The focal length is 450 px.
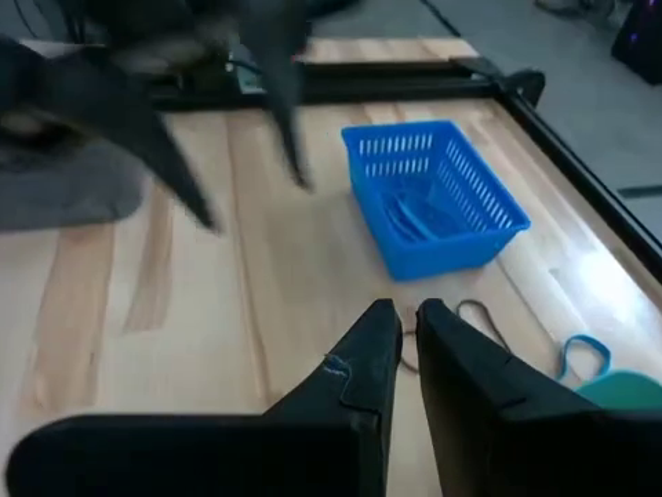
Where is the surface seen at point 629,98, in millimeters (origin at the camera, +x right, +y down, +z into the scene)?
(1730, -869, 2436)

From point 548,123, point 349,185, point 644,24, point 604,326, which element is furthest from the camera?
point 644,24

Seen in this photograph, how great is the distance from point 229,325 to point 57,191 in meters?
0.167

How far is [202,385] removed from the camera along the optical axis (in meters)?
0.295

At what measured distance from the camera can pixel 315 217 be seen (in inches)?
16.00

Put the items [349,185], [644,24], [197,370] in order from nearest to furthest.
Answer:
[197,370], [349,185], [644,24]

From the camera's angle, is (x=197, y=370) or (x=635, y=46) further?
(x=635, y=46)

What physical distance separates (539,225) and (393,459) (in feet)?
0.871

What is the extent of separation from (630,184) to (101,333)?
2.183 metres

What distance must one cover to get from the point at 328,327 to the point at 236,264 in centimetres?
9.4

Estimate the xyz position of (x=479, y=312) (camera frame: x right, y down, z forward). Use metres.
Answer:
(0.116, 0.050, 0.343)

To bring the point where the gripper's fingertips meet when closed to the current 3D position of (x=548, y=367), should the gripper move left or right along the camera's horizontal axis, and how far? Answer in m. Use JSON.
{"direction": "right", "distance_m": 0.137}

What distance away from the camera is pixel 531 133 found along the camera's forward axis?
52.1cm

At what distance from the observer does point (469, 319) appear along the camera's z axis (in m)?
0.337

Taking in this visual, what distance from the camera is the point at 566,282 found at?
36.8 centimetres

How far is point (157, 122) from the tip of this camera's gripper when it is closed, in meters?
0.156

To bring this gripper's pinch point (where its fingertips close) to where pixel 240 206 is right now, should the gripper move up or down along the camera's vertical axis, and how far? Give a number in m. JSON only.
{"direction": "up", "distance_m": 0.056}

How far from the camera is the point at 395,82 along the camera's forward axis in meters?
0.565

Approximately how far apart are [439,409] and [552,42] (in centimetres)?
354.1

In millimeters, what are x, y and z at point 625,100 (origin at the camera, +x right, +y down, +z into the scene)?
(1694, -854, 2421)

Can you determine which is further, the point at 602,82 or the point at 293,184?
the point at 602,82

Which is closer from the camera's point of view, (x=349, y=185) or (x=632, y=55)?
(x=349, y=185)

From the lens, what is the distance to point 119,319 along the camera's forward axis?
0.326 metres

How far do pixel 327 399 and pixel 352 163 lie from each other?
349 millimetres

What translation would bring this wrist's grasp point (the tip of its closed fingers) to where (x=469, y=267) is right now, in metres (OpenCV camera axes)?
(0.097, -0.002, 0.262)

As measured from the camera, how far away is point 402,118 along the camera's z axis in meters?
0.533

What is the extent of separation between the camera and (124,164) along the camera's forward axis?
0.367 metres
